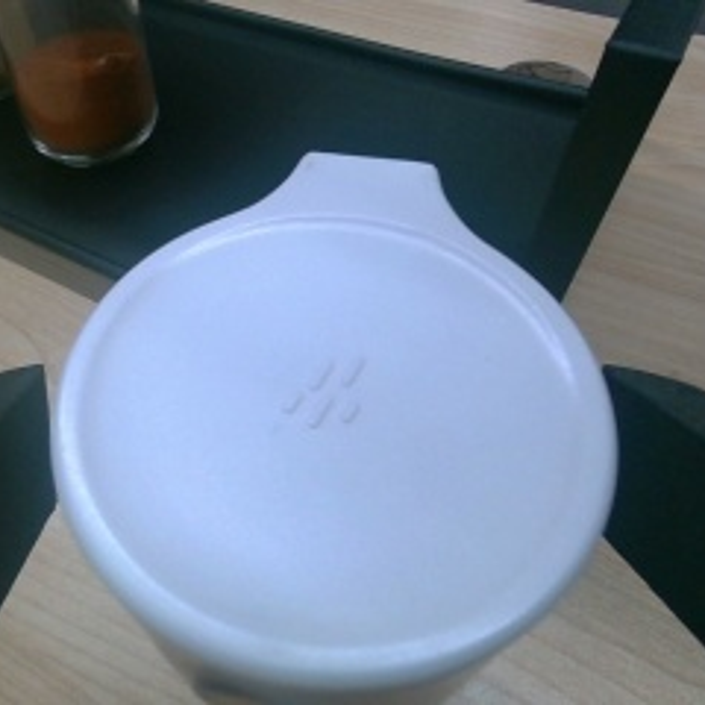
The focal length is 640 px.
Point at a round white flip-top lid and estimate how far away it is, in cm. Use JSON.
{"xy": [336, 436], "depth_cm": 8.2}
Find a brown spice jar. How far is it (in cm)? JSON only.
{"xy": [80, 77], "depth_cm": 30.1}
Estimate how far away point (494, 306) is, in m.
0.092
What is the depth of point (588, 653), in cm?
20.7
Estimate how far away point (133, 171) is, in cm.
34.1
